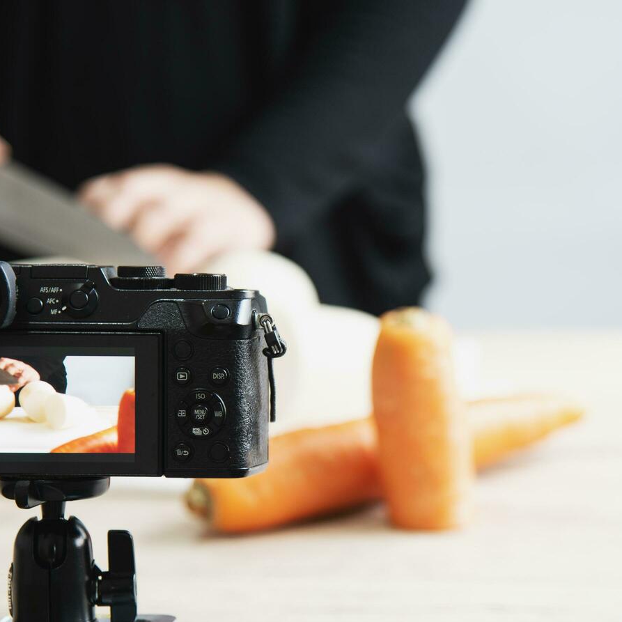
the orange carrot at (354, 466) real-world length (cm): 20.5
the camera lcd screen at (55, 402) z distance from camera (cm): 52.9
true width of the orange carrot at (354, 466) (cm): 4.1
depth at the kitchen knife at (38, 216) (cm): 105.0
